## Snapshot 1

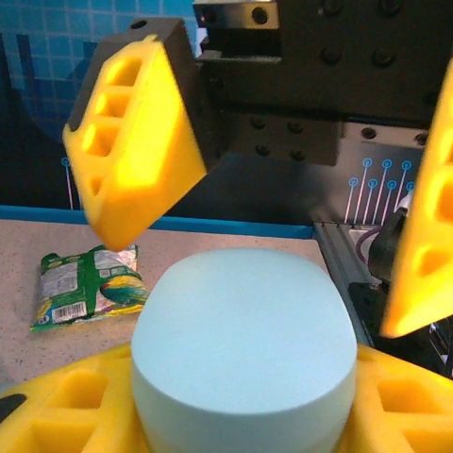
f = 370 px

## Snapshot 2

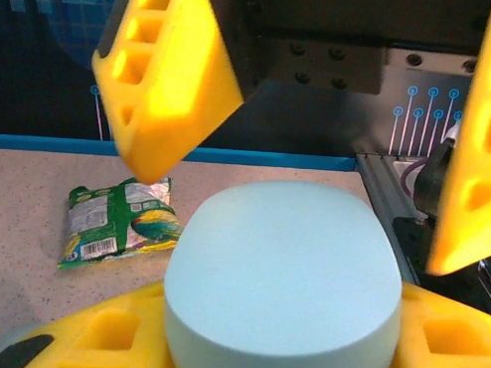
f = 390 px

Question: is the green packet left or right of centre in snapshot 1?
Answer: left

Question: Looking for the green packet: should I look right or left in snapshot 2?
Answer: left

